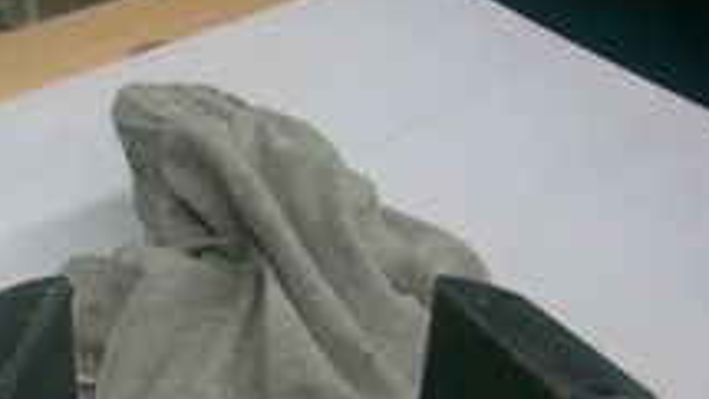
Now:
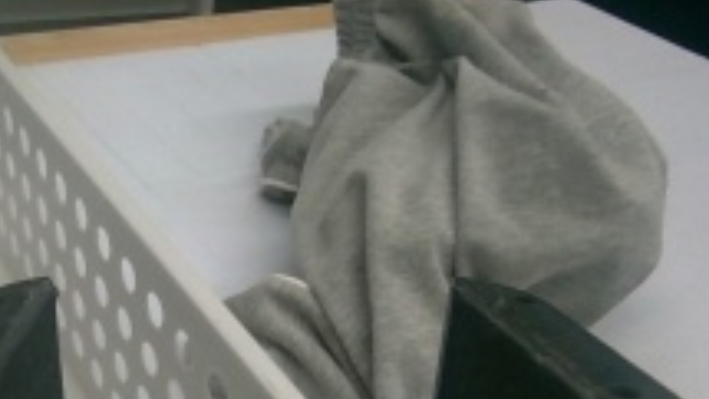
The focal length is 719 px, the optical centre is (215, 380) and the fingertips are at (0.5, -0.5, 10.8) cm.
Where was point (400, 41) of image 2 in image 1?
[196, 204]
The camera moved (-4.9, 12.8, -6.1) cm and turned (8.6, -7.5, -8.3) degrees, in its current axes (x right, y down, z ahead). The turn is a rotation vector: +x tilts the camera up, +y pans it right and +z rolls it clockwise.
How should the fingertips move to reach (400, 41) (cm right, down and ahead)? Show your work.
In image 1: (196, 204)
Lens distortion: small
Without the rotation = (196, 204) rotated by (-8.6, 7.5, 8.3) degrees = (307, 320)
Parallax in y = 320 − 41 = 279 px
Pixels from centre = 320 − 380 = -60 px
Depth = (focal length × move down − pixels from centre × move ahead) ÷ parallax = (719 × 12.8 − (-60) × (-6.1)) ÷ 279 = (9203.2 − 366) ÷ 279 = 8837.2 ÷ 279 = 31.7 cm
Right of the camera = (x − centre x) × depth ÷ focal length = (400 − 215) × 31.7 ÷ 719 = 8.2 cm
Down from the camera = (y − centre y) × depth ÷ focal length = (41 − 380) × 31.7 ÷ 719 = -14.9 cm
From the fingertips = (right, down, depth) − fingertips = (8.2, -14.9, 31.7) − (0.5, -0.5, 10.8) = (7.7, -14.4, 20.9) cm
Between the fingers? no
